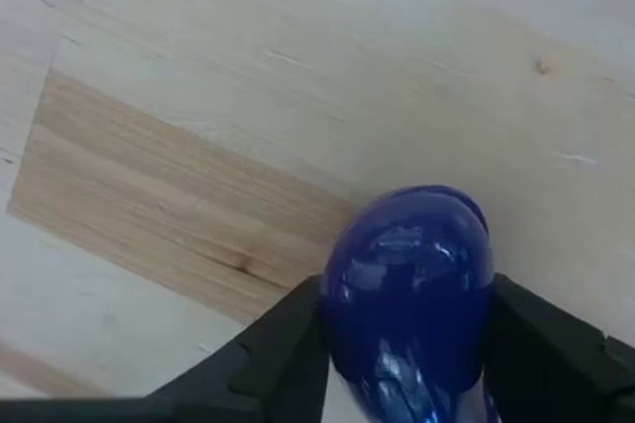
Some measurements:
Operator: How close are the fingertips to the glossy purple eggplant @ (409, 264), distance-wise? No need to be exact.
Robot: The fingertips are 1 in from the glossy purple eggplant @ (409, 264).
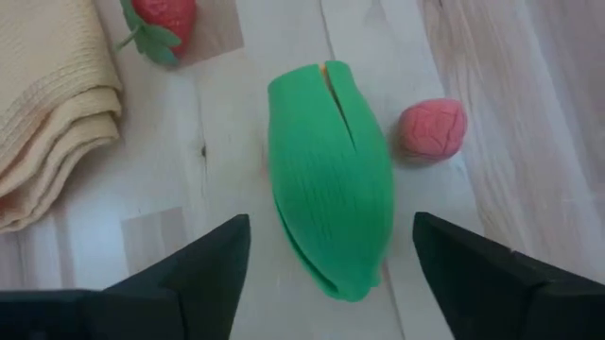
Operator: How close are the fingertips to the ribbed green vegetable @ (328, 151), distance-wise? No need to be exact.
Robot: The fingertips are 1 in from the ribbed green vegetable @ (328, 151).
